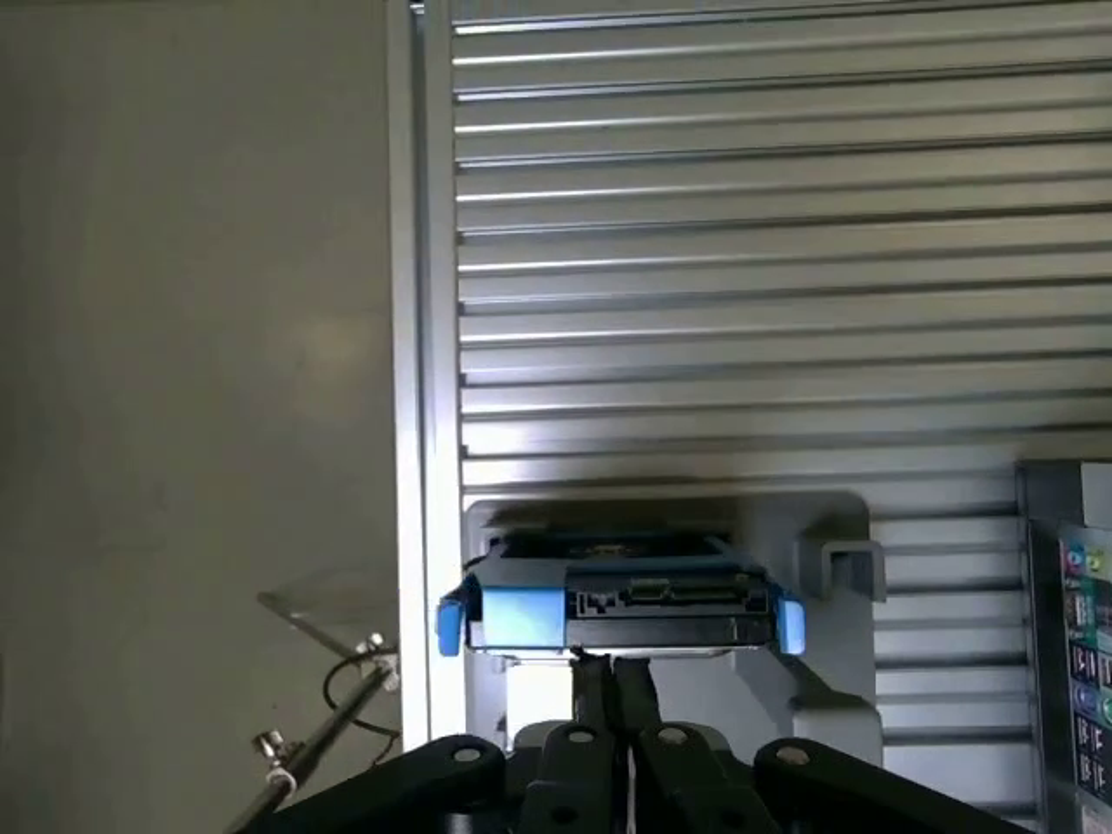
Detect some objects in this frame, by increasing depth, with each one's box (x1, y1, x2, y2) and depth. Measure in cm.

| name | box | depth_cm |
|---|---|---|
| blue and black cartridge | [436, 532, 804, 657] | 21.4 |
| black box | [1018, 460, 1112, 834] | 31.9 |
| metal rod | [226, 660, 393, 834] | 57.3 |

